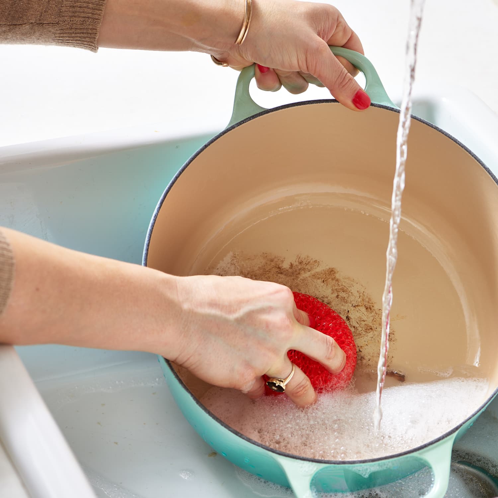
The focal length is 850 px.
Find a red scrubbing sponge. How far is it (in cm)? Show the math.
Pixel: (336, 333)
Endpoints: (319, 301), (327, 391)
Size in pixels = √((327 − 319)² + (391 − 301)²) = 90 px
Physical size ≈ 6.5 cm
Depth = focal length × physical size / size in pixels = 850 × 6.5 / 90 = 61.4 cm
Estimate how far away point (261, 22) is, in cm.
62.2
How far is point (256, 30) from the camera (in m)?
0.623
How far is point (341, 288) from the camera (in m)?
0.687
